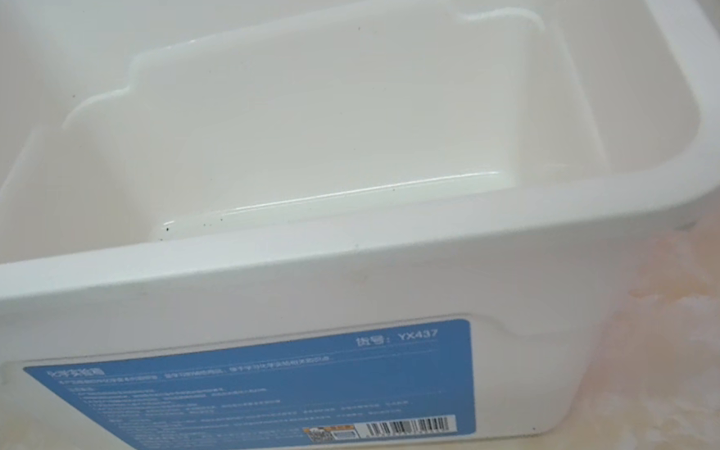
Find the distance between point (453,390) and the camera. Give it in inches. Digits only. 9
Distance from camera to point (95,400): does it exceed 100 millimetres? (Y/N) Y.
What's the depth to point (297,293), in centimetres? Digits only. 17
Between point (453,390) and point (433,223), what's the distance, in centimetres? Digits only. 11
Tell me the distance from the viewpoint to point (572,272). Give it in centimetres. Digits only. 17
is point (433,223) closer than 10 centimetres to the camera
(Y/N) N.
